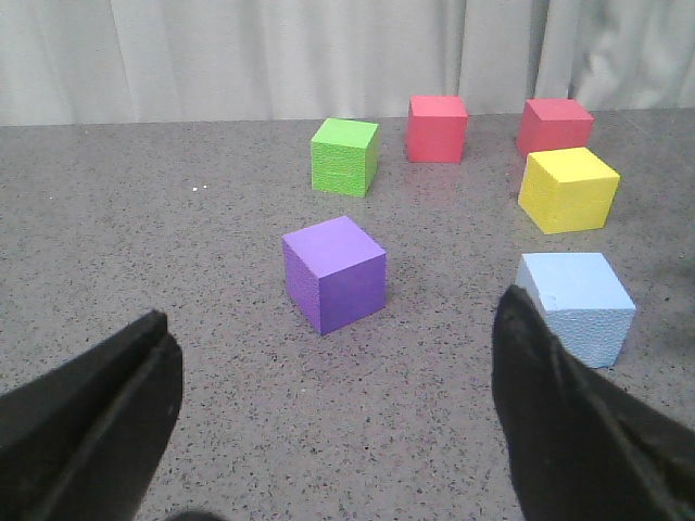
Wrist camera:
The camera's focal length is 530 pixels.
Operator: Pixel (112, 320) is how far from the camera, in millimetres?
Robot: roughly 423 millimetres
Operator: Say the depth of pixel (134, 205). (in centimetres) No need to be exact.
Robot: roughly 56 centimetres
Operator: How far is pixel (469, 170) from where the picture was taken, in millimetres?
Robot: roughly 625 millimetres
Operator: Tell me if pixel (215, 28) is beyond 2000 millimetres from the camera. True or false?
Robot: false
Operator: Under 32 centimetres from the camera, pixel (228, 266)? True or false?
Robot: false
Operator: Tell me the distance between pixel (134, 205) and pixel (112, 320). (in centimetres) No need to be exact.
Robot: roughly 17 centimetres
